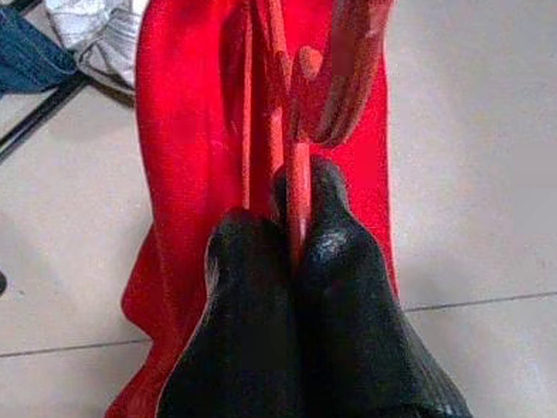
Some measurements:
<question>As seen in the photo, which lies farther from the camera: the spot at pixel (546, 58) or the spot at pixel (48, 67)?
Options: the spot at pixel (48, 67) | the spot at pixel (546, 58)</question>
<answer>the spot at pixel (546, 58)</answer>
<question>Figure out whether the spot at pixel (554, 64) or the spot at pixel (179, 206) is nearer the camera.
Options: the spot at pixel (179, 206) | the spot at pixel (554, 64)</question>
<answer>the spot at pixel (179, 206)</answer>
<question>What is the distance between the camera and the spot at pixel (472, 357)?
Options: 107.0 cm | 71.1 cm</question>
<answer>71.1 cm</answer>
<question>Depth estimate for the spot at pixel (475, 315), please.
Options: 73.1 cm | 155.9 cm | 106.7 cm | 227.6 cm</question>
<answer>73.1 cm</answer>
